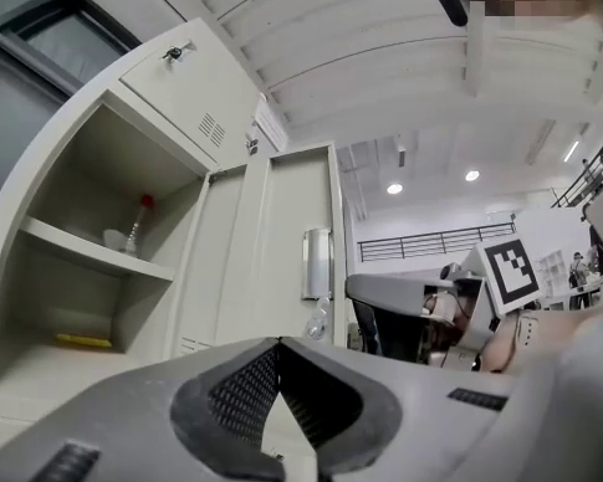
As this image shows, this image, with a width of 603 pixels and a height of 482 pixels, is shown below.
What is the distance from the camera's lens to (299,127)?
1.805m

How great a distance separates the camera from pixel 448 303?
14.0cm

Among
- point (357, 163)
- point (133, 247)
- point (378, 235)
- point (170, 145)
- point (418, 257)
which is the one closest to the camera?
point (170, 145)

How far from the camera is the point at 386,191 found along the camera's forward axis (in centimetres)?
594.8

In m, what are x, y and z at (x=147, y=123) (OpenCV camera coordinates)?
(-0.253, -0.202, 0.222)

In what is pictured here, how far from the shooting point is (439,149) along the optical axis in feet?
13.905

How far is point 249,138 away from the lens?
1.636ft

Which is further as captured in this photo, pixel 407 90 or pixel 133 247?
pixel 407 90

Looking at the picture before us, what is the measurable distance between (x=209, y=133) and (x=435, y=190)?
23.757 feet

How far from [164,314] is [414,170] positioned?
250.75 inches

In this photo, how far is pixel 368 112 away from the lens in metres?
1.560

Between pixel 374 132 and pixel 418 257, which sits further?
pixel 418 257

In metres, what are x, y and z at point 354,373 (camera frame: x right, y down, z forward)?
(0.022, 0.053, 0.065)

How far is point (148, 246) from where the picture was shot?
0.405m

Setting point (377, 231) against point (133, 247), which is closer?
point (133, 247)

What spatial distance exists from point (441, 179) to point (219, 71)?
22.488 ft

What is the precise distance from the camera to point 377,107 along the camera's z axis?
150.8cm

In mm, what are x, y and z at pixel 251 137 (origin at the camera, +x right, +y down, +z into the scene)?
(-145, -318, 514)

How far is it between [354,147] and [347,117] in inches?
130.42

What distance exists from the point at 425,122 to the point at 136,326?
7.484 ft

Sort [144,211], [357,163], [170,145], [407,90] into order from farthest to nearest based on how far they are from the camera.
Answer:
[357,163] > [407,90] > [144,211] > [170,145]

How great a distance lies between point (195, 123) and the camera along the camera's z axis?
317 mm

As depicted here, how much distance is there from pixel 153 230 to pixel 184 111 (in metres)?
0.322
